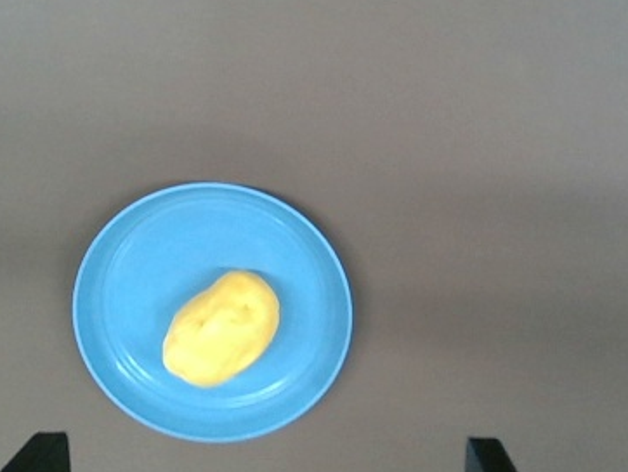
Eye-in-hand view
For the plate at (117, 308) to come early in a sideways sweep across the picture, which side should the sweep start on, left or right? left
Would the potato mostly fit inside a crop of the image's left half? yes
